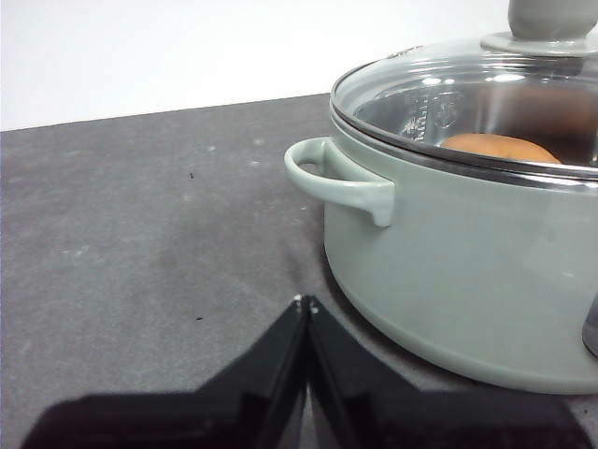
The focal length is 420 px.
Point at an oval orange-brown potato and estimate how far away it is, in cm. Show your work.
Pixel: (484, 144)
Edges: (449, 137), (551, 155)
Apparent size = √((551 − 449)² + (155 − 137)²) = 104 px
Physical size ≈ 6.8 cm
Depth = focal length × physical size ÷ apparent size = 420 × 6.8 ÷ 104 = 27.5 cm
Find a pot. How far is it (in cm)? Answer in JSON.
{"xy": [463, 252], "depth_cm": 19.3}
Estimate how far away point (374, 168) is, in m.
0.213
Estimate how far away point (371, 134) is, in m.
0.213
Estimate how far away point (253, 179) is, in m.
0.497
